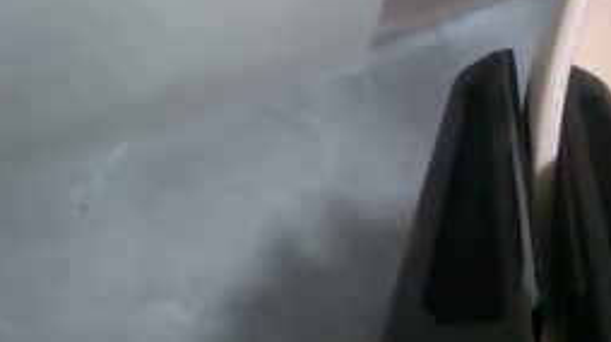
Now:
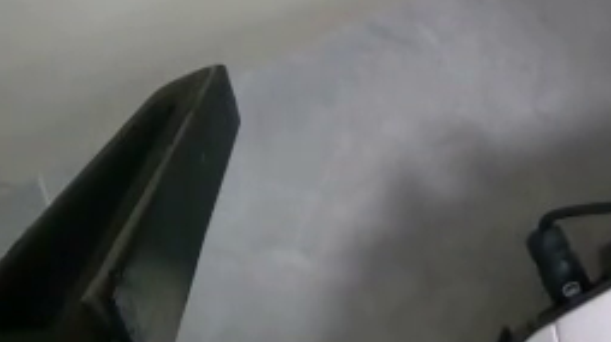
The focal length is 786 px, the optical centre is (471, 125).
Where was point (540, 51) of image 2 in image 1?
[407, 143]
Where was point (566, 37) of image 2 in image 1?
[430, 133]
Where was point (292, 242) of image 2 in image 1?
[173, 295]
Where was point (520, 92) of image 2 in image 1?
[390, 175]
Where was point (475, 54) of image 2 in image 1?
[352, 140]
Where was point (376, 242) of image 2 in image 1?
[253, 298]
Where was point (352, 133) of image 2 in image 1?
[239, 199]
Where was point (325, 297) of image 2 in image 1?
out of view
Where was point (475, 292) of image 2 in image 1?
out of view
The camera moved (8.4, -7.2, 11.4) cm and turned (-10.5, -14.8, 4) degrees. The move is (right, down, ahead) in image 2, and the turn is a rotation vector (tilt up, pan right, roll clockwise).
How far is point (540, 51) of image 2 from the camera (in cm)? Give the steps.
Same point in image 1: (407, 143)
Lens distortion: small
Without the rotation = (407, 143) rotated by (10.5, 14.8, -4) degrees = (609, -6)
Disparity in x = 609 − 540 = 69 px
Pixels from centre = 609 − 471 = 138 px
Depth = (focal length × move right − pixels from centre × move ahead) / disparity = (786 × 8.4 − 138 × 11.4) / 69 = (6602.4 − 1573.2) / 69 = 5029.2 / 69 = 72.9 cm
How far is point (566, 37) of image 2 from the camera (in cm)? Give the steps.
Same point in image 1: (430, 133)
Lens distortion: small
Without the rotation = (430, 133) rotated by (10.5, 14.8, -4) degrees = (632, -19)
Disparity in x = 632 − 566 = 66 px
Pixels from centre = 632 − 471 = 161 px
Depth = (focal length × move right − pixels from centre × move ahead) / disparity = (786 × 8.4 − 161 × 11.4) / 66 = (6602.4 − 1835.4) / 66 = 4767 / 66 = 72.2 cm
